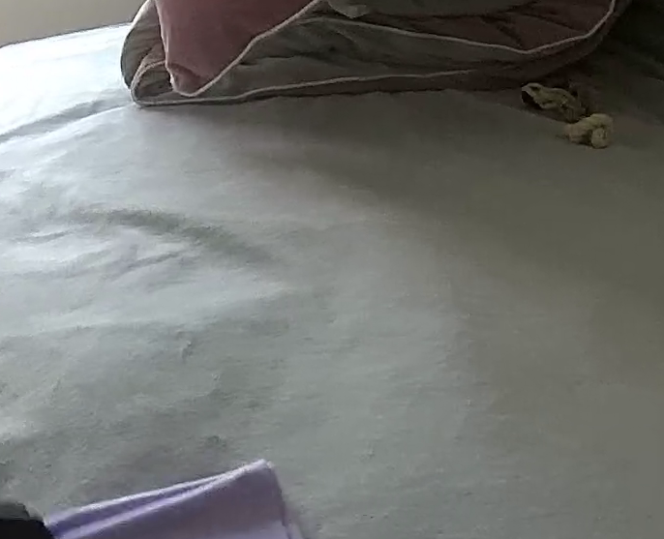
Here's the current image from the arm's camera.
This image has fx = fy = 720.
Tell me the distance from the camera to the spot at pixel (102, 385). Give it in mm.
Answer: 239
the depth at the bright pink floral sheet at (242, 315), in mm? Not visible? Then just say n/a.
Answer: n/a
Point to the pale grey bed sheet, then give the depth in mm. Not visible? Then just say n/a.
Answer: (410, 320), 269 millimetres
